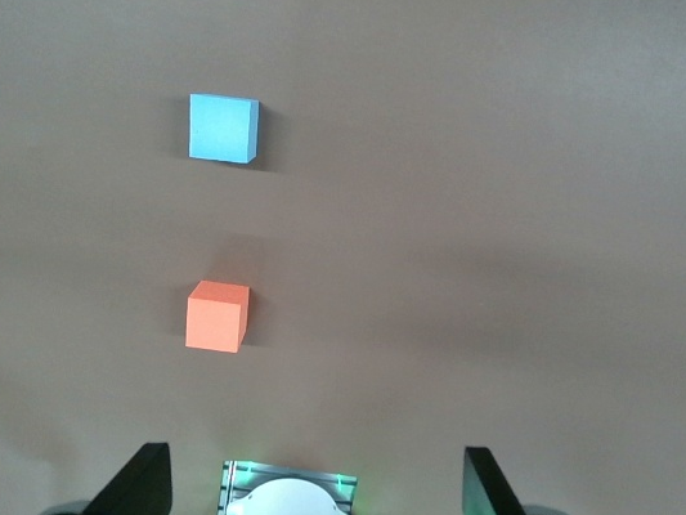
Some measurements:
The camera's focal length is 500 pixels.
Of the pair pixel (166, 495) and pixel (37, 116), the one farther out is pixel (37, 116).
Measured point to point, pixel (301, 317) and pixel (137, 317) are 0.21 m apart.
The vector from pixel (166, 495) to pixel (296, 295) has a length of 0.48 m.
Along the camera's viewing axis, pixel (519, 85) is 0.55 m out.
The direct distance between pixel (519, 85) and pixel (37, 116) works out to 0.53 m.
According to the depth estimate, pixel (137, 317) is 0.64 m from the camera.
